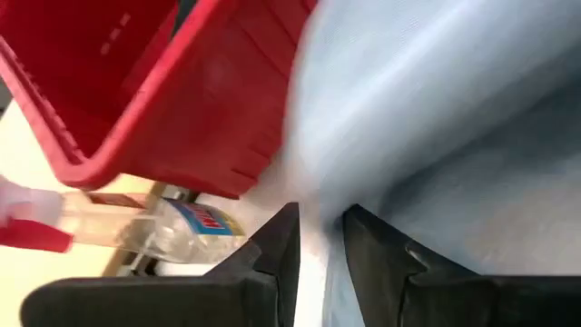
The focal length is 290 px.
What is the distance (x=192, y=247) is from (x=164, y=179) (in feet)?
0.249

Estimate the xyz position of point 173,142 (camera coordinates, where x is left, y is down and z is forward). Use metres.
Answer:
(0.097, -0.020, 0.239)

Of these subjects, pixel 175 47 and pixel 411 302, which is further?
pixel 175 47

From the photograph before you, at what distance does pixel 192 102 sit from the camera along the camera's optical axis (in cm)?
23.1

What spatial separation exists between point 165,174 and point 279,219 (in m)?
0.195

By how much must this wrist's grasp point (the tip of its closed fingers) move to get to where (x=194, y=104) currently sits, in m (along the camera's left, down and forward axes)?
(0.089, -0.069, 0.125)

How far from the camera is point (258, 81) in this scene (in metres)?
0.272

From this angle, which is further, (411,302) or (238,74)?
(238,74)

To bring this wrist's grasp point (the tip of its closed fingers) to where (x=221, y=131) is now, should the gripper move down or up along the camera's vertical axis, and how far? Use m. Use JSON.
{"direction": "up", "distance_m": 0.052}

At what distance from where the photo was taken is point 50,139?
238 millimetres

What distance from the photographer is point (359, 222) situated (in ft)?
0.280

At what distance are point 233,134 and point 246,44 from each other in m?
0.086

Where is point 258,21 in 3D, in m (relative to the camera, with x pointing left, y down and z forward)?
(0.028, -0.117, 0.236)

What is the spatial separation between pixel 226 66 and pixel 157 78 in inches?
2.27

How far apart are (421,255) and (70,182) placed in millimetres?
241

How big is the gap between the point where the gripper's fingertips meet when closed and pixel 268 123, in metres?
0.221

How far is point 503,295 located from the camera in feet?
0.115

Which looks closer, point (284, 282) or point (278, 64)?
point (284, 282)

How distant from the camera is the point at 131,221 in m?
0.253

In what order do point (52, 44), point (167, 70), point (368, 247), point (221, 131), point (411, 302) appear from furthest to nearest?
point (52, 44)
point (221, 131)
point (167, 70)
point (368, 247)
point (411, 302)

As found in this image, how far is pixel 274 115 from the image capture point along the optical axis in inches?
12.54

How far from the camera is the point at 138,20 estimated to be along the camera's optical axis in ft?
1.698

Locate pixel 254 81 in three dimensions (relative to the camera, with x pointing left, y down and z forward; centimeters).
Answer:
(3.5, -7.8, 26.9)

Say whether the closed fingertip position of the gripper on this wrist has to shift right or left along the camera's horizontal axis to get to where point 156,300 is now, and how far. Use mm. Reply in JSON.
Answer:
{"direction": "left", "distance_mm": 27}

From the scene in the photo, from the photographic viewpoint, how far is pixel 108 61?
1.703ft

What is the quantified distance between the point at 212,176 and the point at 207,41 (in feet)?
0.448

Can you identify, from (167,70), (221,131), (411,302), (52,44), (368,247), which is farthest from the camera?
(52,44)
